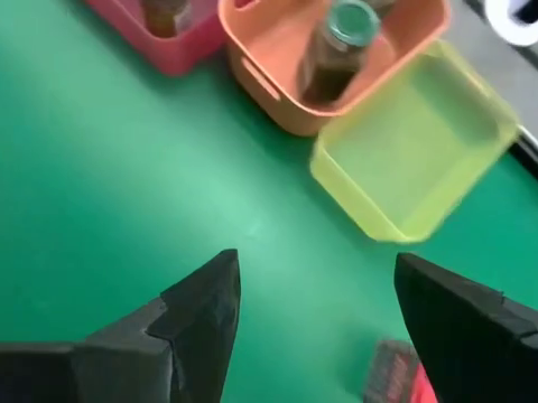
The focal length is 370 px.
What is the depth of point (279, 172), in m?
0.36
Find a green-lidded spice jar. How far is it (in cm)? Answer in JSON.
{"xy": [345, 33], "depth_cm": 28.3}
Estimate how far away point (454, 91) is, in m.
0.39
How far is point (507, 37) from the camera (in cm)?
157.5
